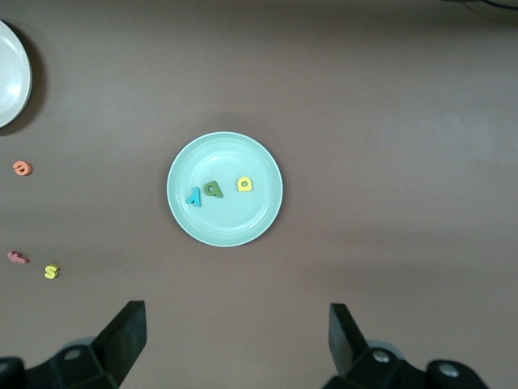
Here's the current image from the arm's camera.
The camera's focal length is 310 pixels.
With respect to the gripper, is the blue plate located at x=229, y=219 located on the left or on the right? left
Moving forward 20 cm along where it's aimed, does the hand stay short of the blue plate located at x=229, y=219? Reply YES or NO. YES
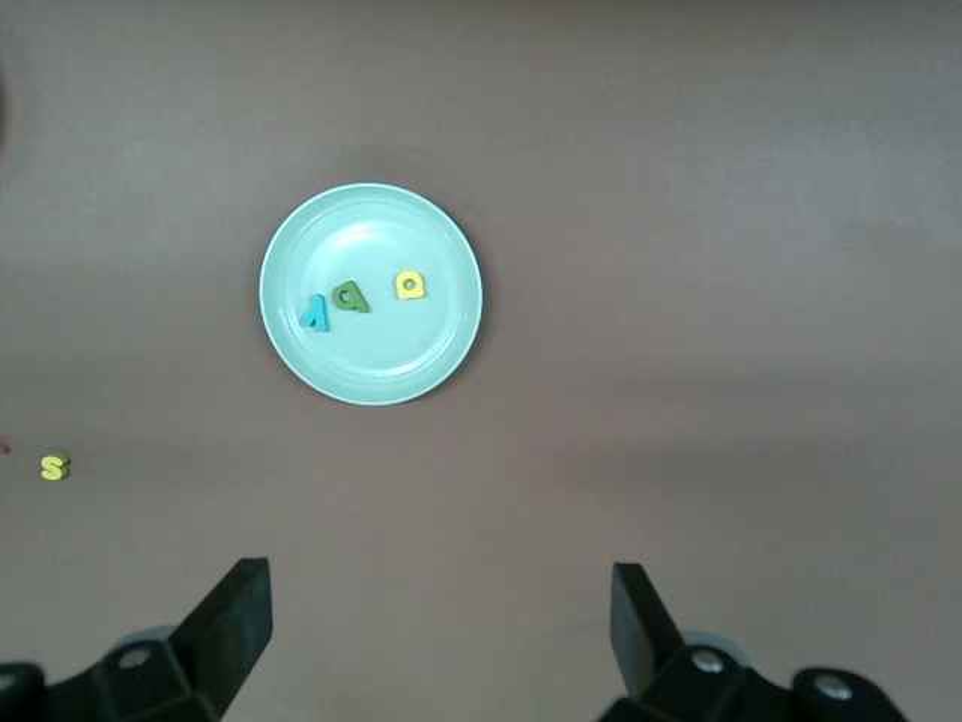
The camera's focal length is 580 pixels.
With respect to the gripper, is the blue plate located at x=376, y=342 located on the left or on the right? left
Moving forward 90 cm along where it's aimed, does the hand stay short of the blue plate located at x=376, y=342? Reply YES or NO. NO
